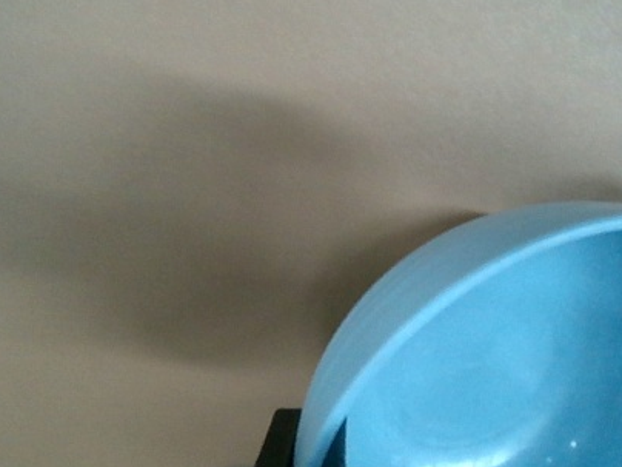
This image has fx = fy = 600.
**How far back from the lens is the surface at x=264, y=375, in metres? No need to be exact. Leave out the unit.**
0.31

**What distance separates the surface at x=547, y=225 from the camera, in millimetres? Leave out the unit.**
123

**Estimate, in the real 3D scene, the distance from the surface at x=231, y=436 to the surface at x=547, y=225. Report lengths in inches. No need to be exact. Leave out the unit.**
10

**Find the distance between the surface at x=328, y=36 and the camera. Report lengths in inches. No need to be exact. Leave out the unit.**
10

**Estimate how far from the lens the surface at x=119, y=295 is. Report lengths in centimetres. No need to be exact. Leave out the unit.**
29

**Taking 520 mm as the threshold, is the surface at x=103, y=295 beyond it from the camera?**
no

